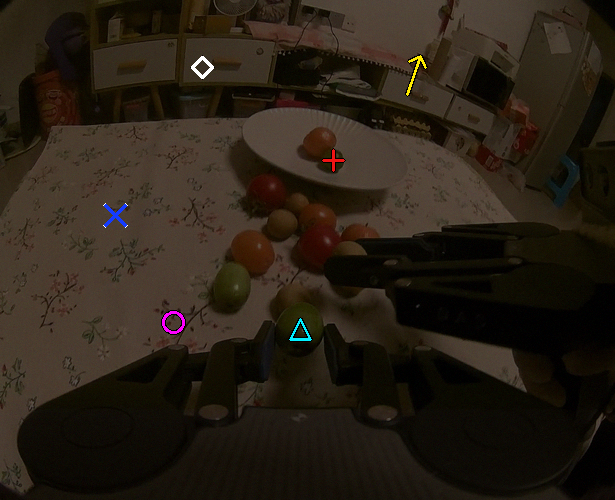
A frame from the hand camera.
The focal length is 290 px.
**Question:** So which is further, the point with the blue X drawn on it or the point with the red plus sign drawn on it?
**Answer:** the point with the red plus sign drawn on it

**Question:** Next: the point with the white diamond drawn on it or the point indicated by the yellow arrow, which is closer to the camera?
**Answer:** the point with the white diamond drawn on it

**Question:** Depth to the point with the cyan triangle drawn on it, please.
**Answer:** about 14.2 centimeters

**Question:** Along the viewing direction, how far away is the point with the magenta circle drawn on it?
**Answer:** about 18.5 centimeters

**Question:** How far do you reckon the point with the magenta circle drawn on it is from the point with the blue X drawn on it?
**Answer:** about 13.3 centimeters

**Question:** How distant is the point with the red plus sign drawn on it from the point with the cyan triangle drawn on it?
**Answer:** about 25.2 centimeters

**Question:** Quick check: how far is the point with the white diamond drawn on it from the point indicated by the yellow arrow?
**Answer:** about 118.5 centimeters

